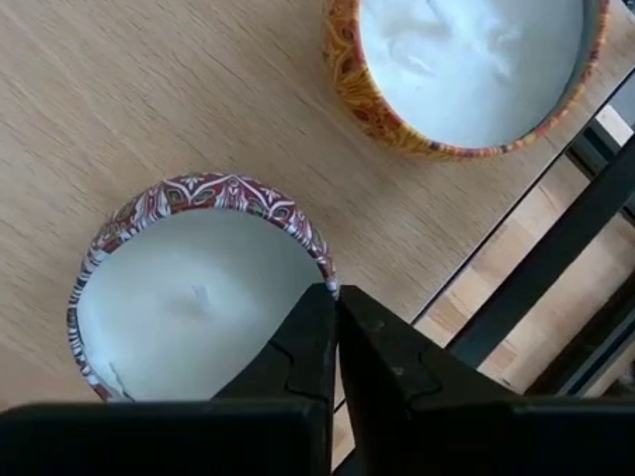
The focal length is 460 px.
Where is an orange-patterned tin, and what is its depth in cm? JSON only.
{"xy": [474, 55], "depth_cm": 10.5}
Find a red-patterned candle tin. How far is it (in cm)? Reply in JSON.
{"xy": [197, 301], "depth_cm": 10.8}
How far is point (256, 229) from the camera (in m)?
0.10
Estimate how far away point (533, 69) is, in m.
0.10
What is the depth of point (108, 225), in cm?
10.3
